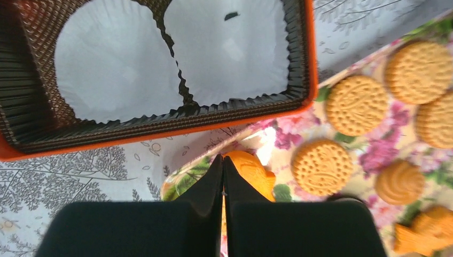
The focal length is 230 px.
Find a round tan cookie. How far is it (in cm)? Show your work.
Location: (357, 101)
Opposite edges: (343, 133), (370, 78)
Size in pixels = sqrt((370 - 343)^2 + (133 - 78)^2) = 61 px
Actual size: about 4.8 cm
Depth = focal length * actual size / size in pixels = 230 * 4.8 / 61 = 18.1 cm
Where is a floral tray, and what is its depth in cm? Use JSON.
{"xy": [272, 137], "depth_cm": 19.3}
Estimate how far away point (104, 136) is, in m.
0.16
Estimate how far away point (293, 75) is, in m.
0.17
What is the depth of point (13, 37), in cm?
16.4
